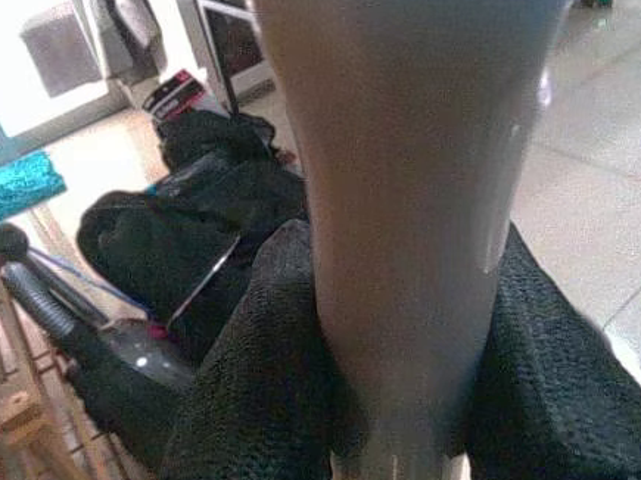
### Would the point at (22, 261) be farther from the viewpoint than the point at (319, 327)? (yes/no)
yes

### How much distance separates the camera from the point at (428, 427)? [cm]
7.0

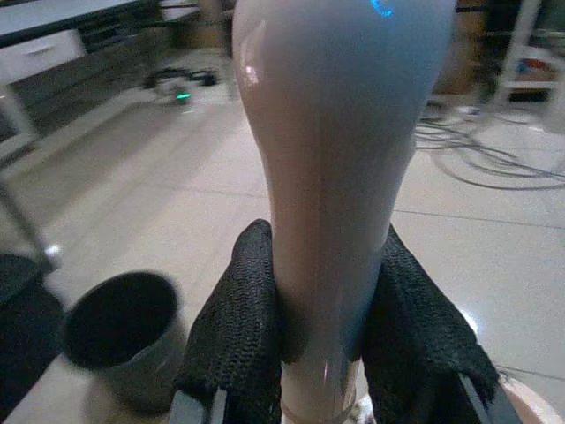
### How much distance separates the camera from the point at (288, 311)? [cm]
6.8

